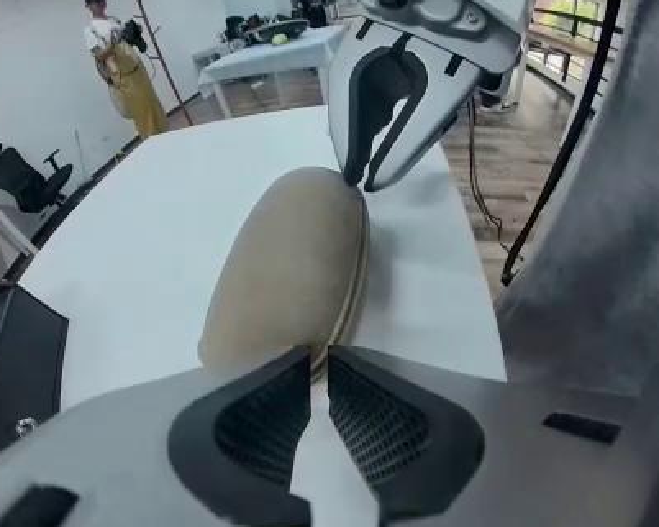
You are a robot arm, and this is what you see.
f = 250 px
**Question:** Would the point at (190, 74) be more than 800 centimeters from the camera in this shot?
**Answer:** No

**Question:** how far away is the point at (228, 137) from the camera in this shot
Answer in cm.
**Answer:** 39.1 centimeters

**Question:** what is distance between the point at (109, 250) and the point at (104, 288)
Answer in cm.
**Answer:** 6.2 centimeters

